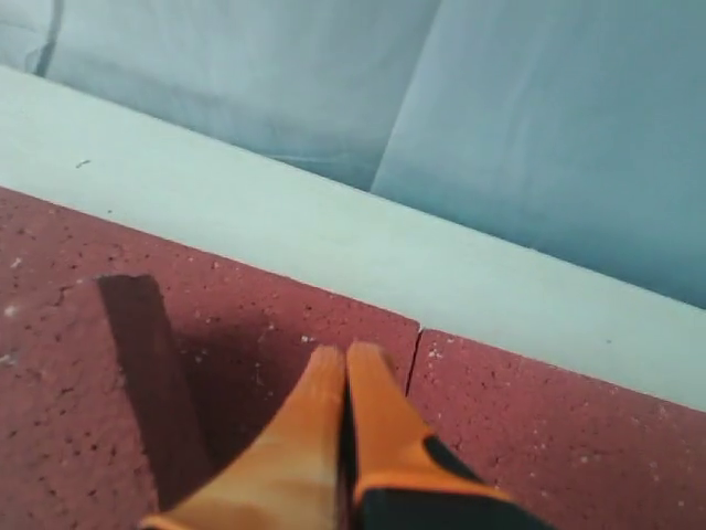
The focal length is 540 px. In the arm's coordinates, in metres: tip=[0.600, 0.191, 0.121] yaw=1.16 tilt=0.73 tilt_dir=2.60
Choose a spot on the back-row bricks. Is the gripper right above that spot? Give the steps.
Back-row bricks: pixel (552, 430)
Where the gripper would land: (312, 413)
Offset right in the image ≈ 0.099 m
Offset up in the image ≈ -0.004 m
Image right, in the arm's axes = (cos(yaw), sin(yaw)) = (cos(1.16), sin(1.16)) = (0.399, 0.917)
Image up, in the arm's axes = (-sin(yaw), cos(yaw)) = (-0.917, 0.399)
Move = offset right × image right + offset up × image up = 0.099 × (0.399, 0.917) + (-0.004) × (-0.917, 0.399) = (0.043, 0.089) m
Goal = tip + move = (0.600, 0.191) + (0.043, 0.089) = (0.643, 0.280) m
Length of the move = √(0.043² + 0.089²) = 0.099 m
Lined up (within 0.02 m)? 0.099 ≥ 0.02, so no
